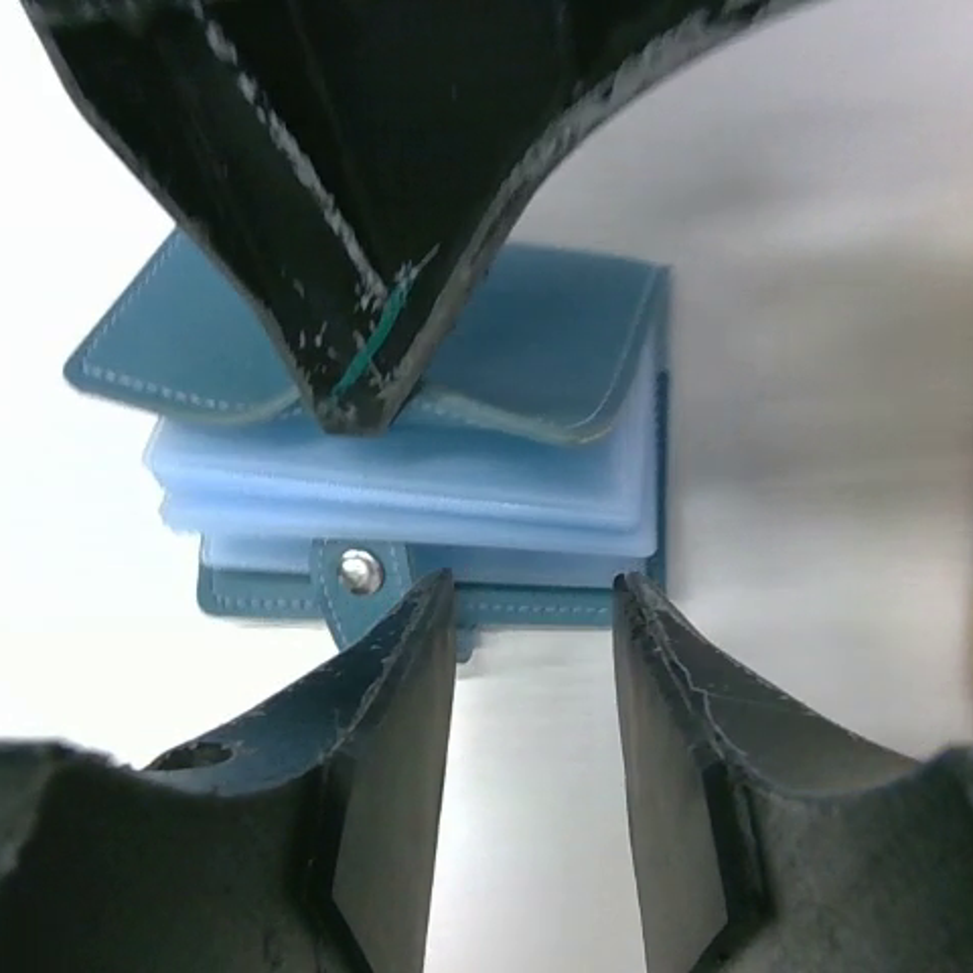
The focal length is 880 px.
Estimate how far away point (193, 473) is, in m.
0.16
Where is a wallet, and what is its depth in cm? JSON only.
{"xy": [505, 487], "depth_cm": 16.1}
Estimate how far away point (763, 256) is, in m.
0.20
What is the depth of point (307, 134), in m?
0.11
